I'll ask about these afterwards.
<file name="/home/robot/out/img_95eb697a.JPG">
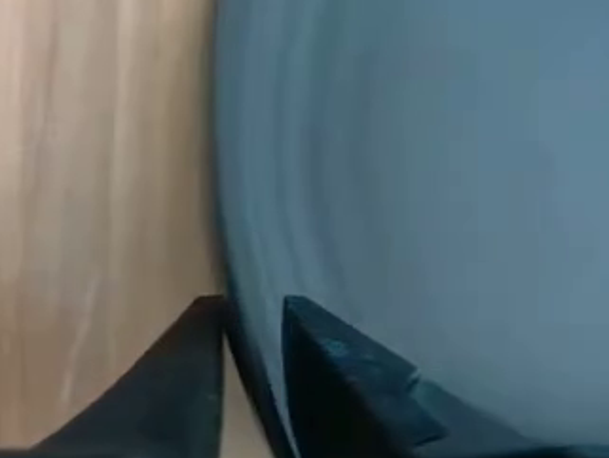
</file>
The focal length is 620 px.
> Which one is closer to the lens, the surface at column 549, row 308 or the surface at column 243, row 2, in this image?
surface at column 243, row 2
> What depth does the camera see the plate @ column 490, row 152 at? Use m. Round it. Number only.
0.14
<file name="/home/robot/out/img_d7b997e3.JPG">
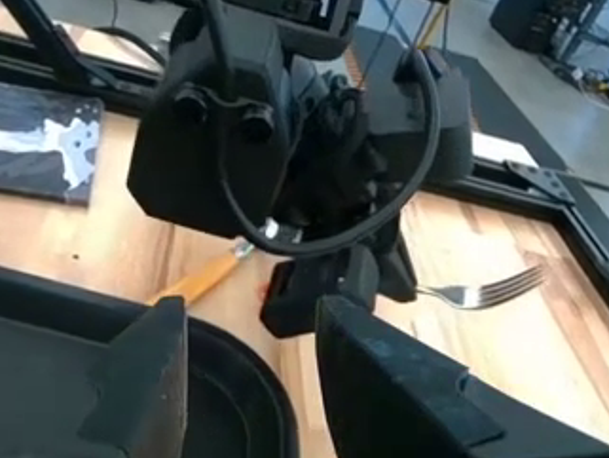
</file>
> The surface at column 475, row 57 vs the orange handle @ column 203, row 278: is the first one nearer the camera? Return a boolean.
false
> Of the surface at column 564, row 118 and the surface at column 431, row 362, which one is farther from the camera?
surface at column 564, row 118
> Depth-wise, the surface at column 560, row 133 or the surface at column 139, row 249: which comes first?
surface at column 139, row 249
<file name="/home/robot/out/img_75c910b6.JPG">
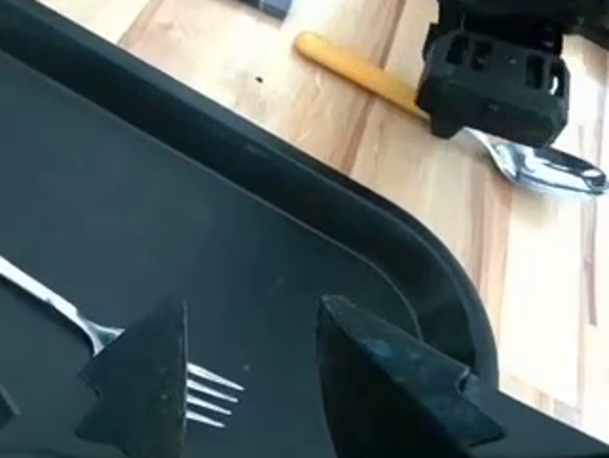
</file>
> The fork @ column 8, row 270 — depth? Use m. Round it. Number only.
0.22
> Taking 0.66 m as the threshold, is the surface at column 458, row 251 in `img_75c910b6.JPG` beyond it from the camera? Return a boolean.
false
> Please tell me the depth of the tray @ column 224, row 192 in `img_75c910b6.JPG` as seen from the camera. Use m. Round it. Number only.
0.28
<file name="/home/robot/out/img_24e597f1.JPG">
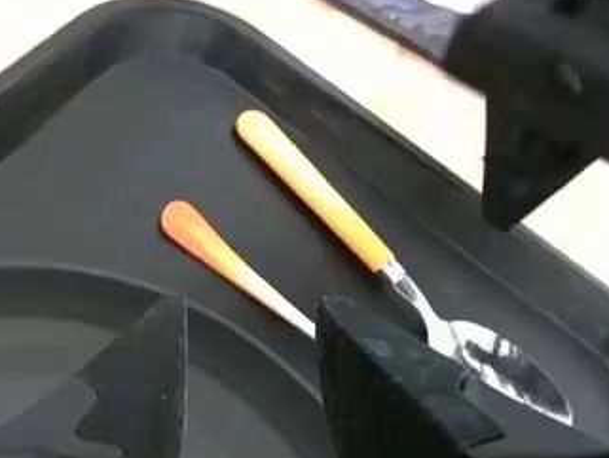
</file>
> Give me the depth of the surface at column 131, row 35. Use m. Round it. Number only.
0.28
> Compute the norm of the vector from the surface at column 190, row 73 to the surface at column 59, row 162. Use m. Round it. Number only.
0.09
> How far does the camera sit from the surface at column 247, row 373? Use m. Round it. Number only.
0.22
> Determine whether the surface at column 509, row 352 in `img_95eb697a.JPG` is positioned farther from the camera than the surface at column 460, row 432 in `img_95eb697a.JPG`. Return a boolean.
true
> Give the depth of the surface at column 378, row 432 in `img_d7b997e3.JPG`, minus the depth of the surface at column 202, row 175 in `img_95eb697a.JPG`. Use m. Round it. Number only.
-0.04
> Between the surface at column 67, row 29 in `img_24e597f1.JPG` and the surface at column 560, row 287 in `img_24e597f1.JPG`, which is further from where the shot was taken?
surface at column 560, row 287 in `img_24e597f1.JPG`
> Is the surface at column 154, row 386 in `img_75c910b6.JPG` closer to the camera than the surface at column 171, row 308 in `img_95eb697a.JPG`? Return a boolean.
true
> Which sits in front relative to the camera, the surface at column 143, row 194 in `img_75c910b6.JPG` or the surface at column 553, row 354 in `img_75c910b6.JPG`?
surface at column 143, row 194 in `img_75c910b6.JPG`
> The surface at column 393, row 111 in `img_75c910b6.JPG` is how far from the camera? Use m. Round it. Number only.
0.36
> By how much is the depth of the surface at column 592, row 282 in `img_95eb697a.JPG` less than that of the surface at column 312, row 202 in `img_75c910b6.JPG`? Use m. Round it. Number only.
0.13
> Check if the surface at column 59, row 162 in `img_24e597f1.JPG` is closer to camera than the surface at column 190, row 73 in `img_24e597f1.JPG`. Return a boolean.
true
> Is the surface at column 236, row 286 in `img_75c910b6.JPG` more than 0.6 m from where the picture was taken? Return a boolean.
false
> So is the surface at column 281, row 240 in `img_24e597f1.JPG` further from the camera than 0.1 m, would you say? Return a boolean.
true
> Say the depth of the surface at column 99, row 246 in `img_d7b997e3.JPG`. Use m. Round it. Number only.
0.41
